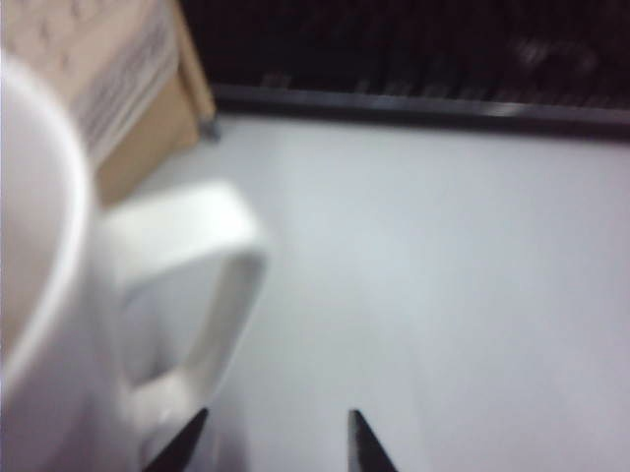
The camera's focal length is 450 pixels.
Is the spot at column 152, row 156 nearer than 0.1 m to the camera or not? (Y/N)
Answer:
N
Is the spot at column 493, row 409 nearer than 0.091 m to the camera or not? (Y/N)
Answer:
N
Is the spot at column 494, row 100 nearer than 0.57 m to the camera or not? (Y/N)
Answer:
Y
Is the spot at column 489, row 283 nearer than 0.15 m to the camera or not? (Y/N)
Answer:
N
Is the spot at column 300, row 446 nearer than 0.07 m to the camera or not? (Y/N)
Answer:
N
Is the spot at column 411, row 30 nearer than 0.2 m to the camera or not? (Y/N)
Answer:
N
